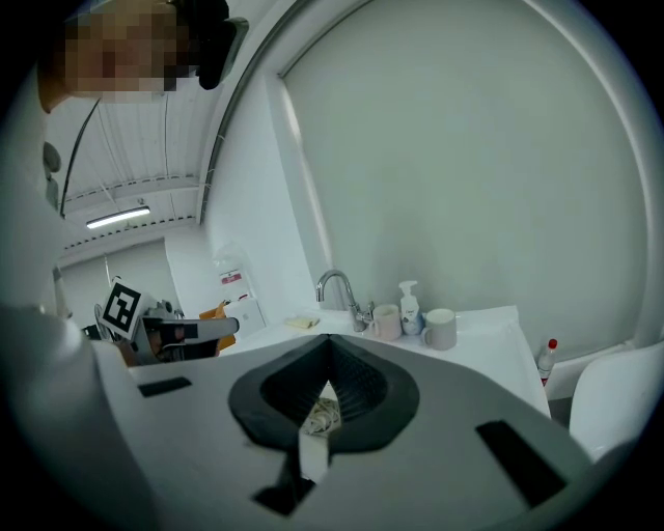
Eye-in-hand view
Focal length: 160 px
Question: What's the camera's distance to the surface at (476,288)?
Answer: 42.2 centimeters

Question: Along the viewing direction, how far away is the surface at (228,235)?
Answer: 158.6 centimeters

Question: Distance of the surface at (363,122) relative to the surface at (476,288)?
Answer: 79.3 centimeters

